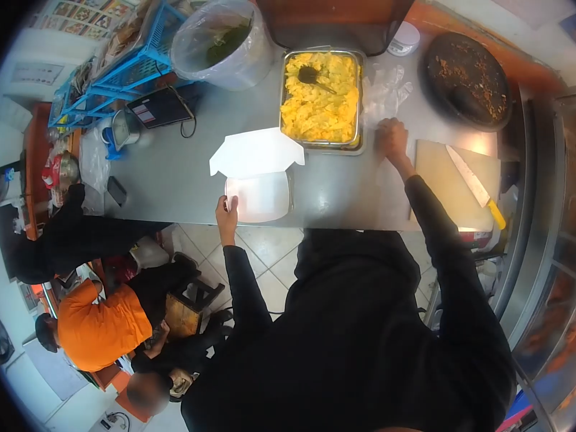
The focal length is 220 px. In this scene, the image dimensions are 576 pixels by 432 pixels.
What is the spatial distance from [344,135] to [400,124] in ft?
0.507

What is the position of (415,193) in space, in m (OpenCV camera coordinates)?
(0.277, -0.051, 0.424)

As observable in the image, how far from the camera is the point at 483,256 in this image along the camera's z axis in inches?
40.26

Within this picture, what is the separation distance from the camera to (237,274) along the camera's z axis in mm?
528

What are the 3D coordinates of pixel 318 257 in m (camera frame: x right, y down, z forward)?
(0.065, 0.088, 0.458)

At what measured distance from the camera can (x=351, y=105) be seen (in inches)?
20.20

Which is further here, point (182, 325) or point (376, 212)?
point (182, 325)

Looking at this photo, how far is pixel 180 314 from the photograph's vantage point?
4.331 ft

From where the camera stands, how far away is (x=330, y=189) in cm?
63.1

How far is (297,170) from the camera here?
2.085 ft

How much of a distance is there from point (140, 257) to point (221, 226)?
4.012ft

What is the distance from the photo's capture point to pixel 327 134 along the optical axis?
561 millimetres

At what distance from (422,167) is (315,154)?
1.056ft

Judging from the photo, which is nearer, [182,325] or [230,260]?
[230,260]

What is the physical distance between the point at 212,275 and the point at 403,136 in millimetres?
1610

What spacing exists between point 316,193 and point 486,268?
1352 mm

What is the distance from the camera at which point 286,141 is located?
56.2cm

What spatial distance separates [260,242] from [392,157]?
1234mm

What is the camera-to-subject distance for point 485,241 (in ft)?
3.228

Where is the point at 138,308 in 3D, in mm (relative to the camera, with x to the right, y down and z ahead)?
(-842, 504, 942)
